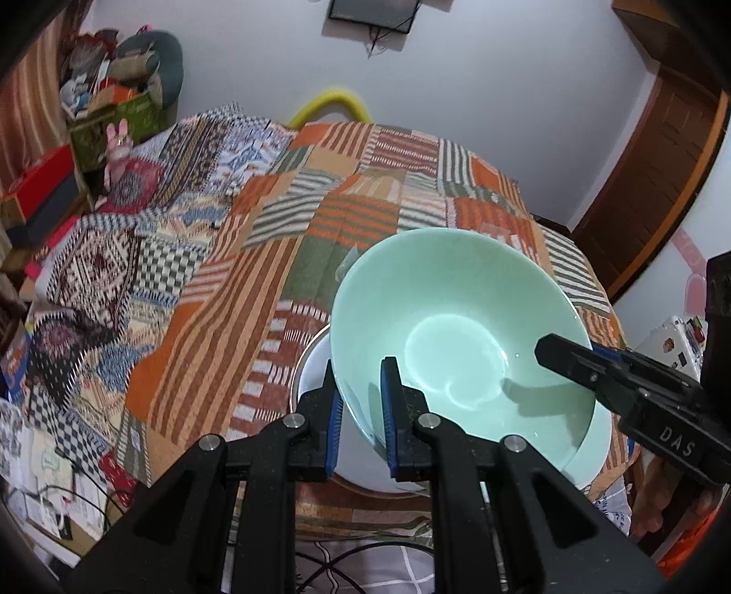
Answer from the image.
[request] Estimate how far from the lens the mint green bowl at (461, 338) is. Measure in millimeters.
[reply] I'd estimate 165 mm.
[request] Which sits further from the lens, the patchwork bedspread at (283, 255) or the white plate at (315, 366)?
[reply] The patchwork bedspread is further away.
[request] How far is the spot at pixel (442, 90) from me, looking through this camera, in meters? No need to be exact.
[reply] I'd estimate 1.19 m.
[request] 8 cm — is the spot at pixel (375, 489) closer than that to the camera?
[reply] no
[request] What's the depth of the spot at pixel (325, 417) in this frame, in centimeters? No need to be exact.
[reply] Around 8 cm.
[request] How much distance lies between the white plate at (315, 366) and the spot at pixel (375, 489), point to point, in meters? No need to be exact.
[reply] Looks like 0.10 m.
